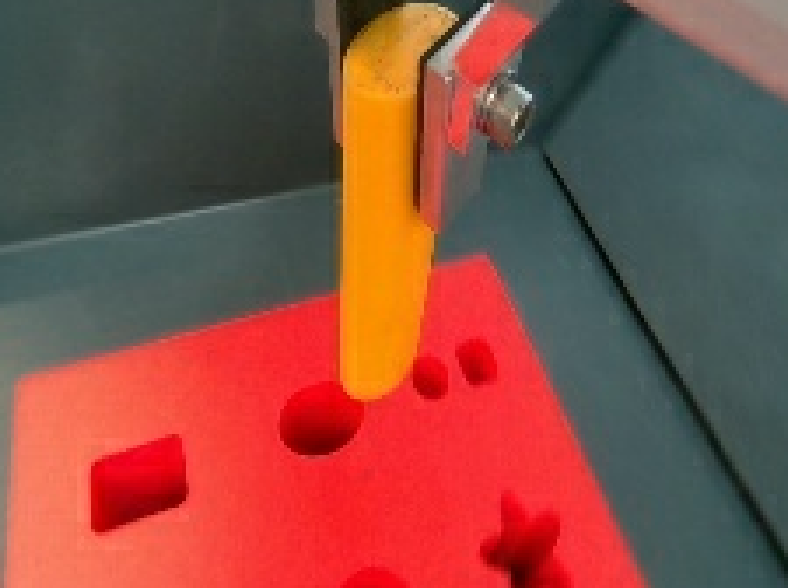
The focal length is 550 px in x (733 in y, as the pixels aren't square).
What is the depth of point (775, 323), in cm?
29.9
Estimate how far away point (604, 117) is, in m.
0.395
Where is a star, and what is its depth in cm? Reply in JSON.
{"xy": [523, 547], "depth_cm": 23.6}
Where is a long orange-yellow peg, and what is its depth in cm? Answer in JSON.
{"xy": [386, 250], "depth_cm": 15.0}
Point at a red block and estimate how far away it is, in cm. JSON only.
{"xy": [201, 519], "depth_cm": 20.7}
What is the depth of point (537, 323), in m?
0.342
